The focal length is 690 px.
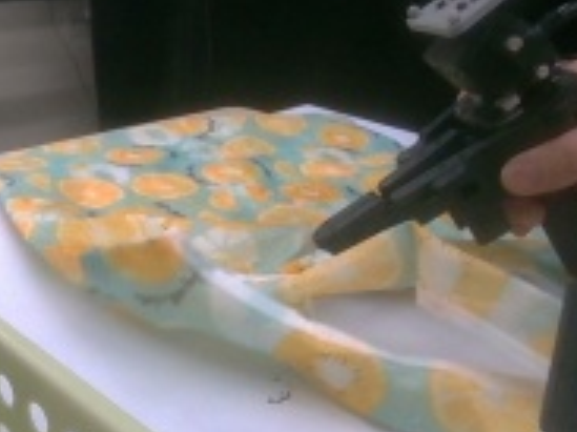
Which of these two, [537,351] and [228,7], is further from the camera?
[228,7]

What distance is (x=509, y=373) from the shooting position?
1.045 feet

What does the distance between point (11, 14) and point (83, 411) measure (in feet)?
5.502

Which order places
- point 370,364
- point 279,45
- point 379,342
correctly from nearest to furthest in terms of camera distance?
point 370,364
point 379,342
point 279,45

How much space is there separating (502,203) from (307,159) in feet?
0.784

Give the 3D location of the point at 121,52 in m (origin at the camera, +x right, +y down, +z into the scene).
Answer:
(-0.389, -0.380, 1.568)

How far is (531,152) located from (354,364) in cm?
12.4

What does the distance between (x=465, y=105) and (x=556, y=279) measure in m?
0.117

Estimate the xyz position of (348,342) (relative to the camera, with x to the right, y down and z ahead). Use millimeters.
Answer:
(24, 54, 300)

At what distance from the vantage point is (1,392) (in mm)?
166

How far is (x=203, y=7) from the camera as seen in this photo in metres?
1.373

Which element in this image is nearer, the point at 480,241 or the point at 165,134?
the point at 480,241

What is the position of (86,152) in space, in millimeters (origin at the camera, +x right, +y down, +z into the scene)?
(-159, -50, 523)

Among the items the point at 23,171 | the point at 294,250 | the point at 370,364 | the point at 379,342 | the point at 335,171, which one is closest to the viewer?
the point at 370,364

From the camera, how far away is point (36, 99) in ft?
5.666

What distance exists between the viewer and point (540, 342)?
34.9 centimetres

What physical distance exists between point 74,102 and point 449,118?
1618 millimetres

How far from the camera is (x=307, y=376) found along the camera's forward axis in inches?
11.70

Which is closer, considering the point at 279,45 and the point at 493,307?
the point at 493,307

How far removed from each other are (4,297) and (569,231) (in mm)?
288

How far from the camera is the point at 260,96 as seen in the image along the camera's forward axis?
4.260ft

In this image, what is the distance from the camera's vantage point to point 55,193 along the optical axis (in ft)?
1.458

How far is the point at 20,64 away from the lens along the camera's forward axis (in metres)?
1.662
